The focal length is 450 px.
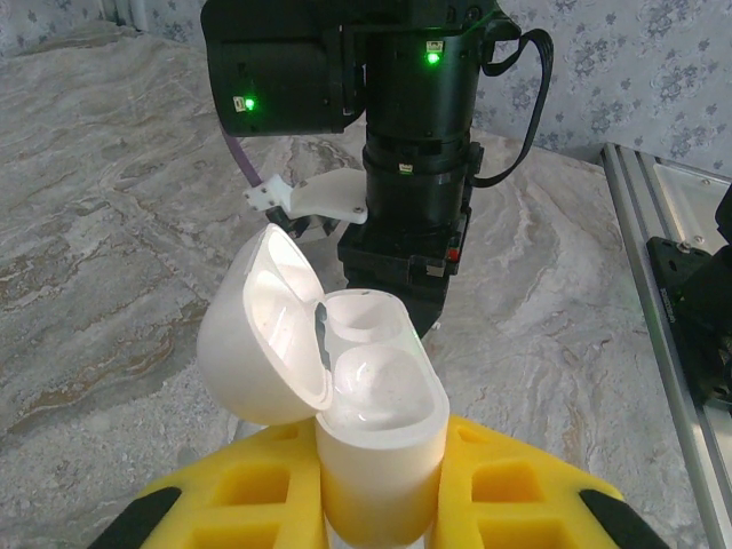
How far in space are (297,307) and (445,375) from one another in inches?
10.03

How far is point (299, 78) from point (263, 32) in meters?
0.02

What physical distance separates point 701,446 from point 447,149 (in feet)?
0.96

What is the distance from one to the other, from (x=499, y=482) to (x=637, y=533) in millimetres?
20

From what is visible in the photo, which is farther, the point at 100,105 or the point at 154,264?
the point at 100,105

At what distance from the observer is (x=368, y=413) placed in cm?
7.0

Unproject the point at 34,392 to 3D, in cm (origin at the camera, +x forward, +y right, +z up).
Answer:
(25.9, -19.7, -6.9)

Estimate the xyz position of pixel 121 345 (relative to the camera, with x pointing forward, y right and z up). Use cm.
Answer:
(28.9, -16.2, -4.6)

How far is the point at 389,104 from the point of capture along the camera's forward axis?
214 mm

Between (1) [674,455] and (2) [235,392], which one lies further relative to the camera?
(1) [674,455]

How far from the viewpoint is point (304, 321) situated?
0.08m

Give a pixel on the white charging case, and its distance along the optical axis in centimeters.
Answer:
[378, 423], 6.8 centimeters

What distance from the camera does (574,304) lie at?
15.64 inches

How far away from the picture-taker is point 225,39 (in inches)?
7.61

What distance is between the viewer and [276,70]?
19.9cm

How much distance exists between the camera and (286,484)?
0.07 m

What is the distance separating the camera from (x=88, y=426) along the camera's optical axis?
0.829ft

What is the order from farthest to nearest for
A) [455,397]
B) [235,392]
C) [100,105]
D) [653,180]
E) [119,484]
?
[653,180] → [100,105] → [455,397] → [119,484] → [235,392]
